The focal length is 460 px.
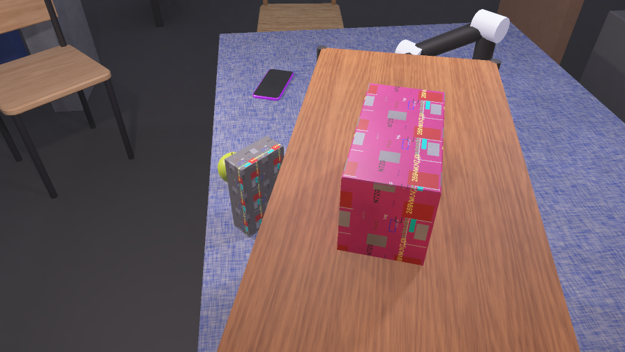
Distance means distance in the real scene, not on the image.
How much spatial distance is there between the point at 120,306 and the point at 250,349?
154.1 centimetres

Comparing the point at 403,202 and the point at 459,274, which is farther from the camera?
the point at 459,274

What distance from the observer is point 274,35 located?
60.01 inches

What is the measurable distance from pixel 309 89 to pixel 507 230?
255mm

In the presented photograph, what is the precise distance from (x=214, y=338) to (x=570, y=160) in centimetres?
84.0

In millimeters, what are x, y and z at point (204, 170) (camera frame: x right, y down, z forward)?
(-511, -28, 2205)

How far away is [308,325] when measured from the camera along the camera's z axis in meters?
0.287

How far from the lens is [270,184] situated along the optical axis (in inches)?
32.41

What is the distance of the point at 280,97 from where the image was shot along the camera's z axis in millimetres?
1217

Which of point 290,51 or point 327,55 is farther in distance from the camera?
point 290,51

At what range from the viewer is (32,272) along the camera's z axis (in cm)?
174.2

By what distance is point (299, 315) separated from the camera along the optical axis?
29.3cm

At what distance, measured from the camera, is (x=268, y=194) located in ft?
2.733

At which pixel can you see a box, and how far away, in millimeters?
(393, 174), 291 millimeters

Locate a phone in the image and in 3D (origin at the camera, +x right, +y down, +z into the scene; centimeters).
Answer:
(273, 84), at (-10.5, -24.7, 126.0)

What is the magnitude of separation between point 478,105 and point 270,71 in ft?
2.986

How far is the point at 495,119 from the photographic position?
0.464 metres

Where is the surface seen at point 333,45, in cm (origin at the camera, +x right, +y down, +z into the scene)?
(6.7, -41.4, 147.1)

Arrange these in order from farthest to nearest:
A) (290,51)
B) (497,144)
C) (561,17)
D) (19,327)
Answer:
(561,17)
(19,327)
(290,51)
(497,144)
